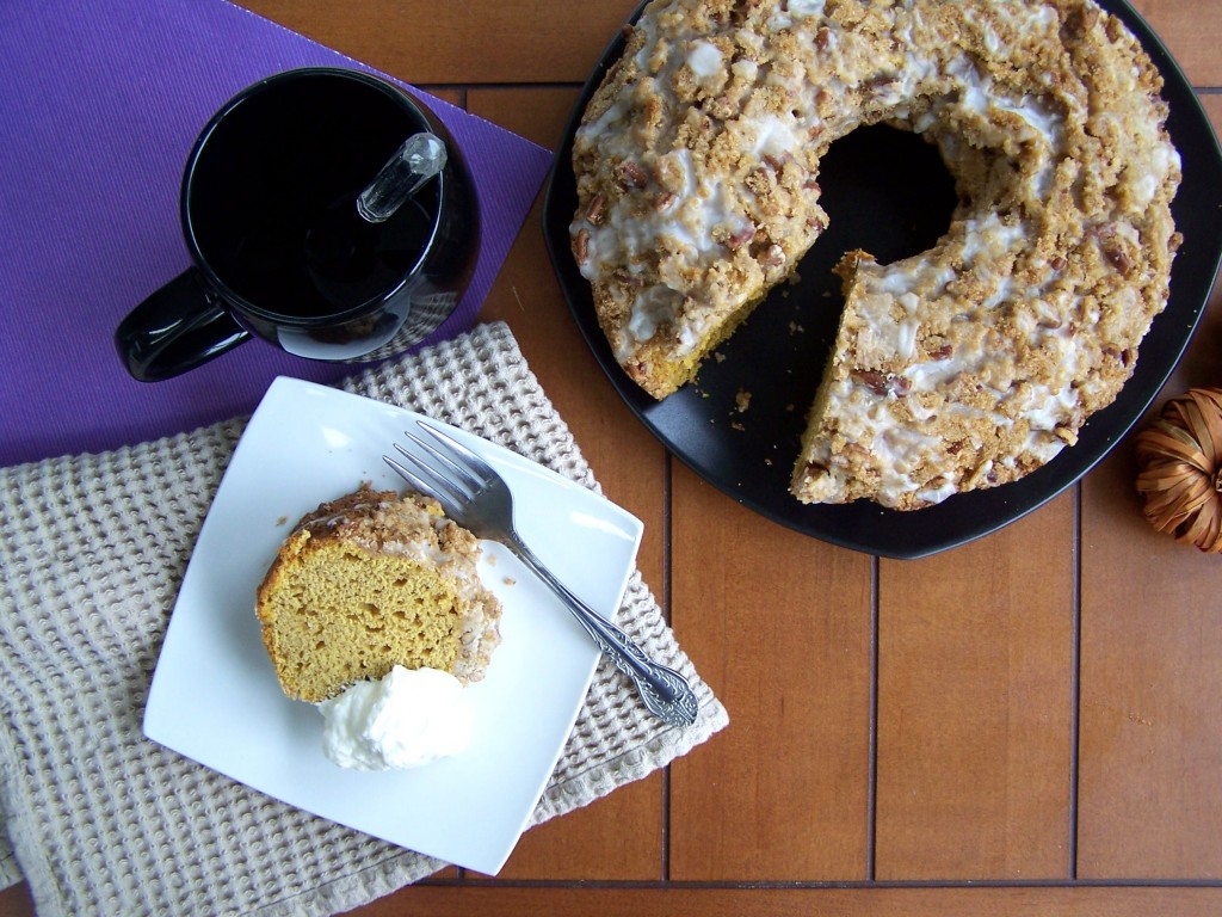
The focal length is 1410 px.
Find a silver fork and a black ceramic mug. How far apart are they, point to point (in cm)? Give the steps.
Silver fork: pixel (495, 523), depth ≈ 60.6 cm
Black ceramic mug: pixel (306, 232), depth ≈ 55.4 cm
Difference across the image ≈ 13.7 cm
Depth difference = 60.6 - 55.4 = 5.2 cm
Total distance = sqrt(difference across the image^2 + depth difference^2) = sqrt(13.7^2 + 5.2^2) = 14.7 cm
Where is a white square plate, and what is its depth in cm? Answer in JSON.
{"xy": [288, 733], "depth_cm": 61.4}
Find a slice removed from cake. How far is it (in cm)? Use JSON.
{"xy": [375, 597], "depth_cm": 59.8}
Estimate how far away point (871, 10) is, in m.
0.577
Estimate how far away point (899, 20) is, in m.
0.580
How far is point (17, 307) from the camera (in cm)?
64.8
